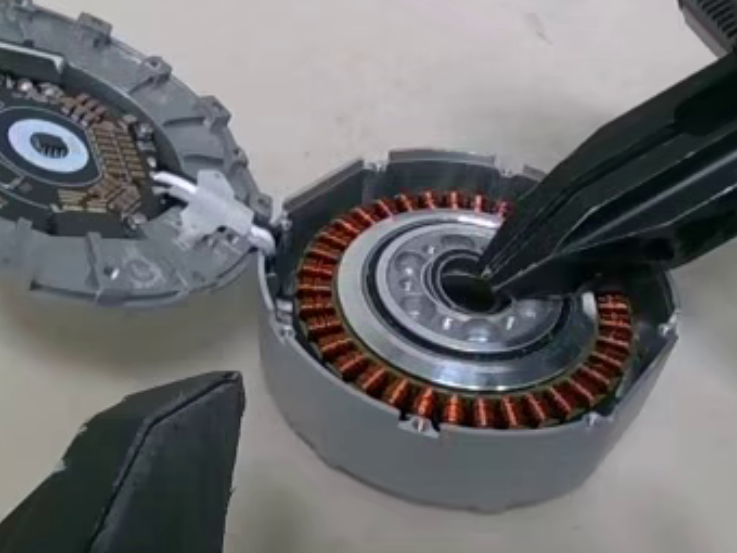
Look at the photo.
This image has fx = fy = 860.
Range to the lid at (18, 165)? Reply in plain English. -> Relative to the camera, the lid at (18, 165) sits at a depth of 15.6 centimetres.
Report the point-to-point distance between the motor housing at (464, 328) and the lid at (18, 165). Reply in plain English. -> The vector from the motor housing at (464, 328) to the lid at (18, 165) has a length of 8.8 centimetres.
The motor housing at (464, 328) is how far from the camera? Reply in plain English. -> The distance between the lens and the motor housing at (464, 328) is 17.2 centimetres.
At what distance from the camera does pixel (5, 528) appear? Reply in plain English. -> Relative to the camera, pixel (5, 528) sits at a depth of 7.1 centimetres.
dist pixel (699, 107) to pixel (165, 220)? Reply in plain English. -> The estimated distance from pixel (165, 220) to pixel (699, 107) is 10.5 centimetres.
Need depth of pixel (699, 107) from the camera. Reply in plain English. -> The camera is separated from pixel (699, 107) by 16.2 centimetres.
